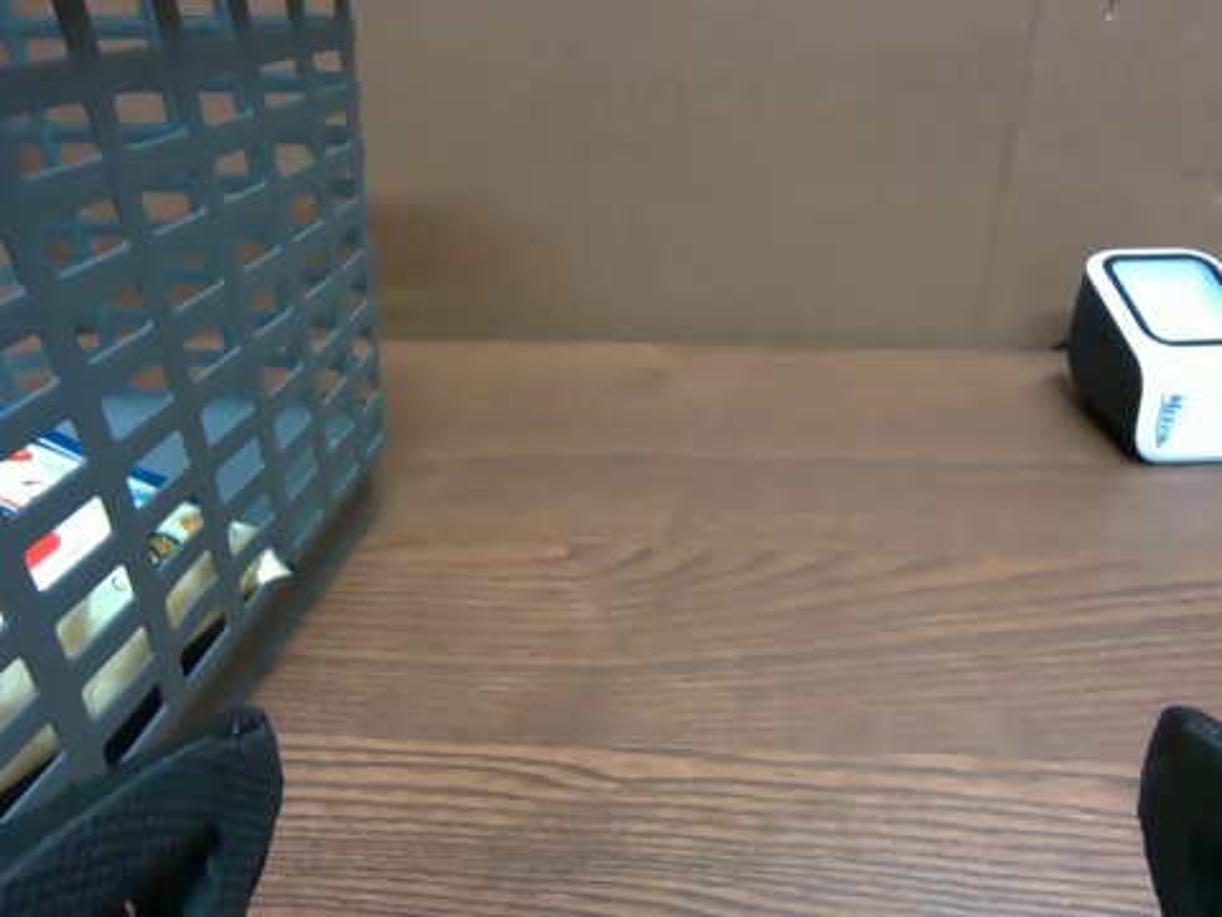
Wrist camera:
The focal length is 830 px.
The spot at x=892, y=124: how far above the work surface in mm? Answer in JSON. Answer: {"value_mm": 154}
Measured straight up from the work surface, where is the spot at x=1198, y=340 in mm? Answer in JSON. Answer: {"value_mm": 66}
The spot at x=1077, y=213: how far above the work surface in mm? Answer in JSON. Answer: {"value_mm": 98}
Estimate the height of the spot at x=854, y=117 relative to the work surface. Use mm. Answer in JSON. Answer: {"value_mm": 158}
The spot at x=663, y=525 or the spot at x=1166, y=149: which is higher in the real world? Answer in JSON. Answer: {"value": "spot at x=1166, y=149"}
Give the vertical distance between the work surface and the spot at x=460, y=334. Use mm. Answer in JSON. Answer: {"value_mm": 0}
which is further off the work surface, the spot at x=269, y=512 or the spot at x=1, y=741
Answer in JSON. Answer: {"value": "spot at x=1, y=741"}
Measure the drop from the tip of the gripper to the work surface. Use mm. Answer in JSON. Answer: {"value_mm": 167}
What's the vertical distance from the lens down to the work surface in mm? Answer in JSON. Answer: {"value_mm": 245}
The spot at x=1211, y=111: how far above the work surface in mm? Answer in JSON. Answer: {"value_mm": 165}
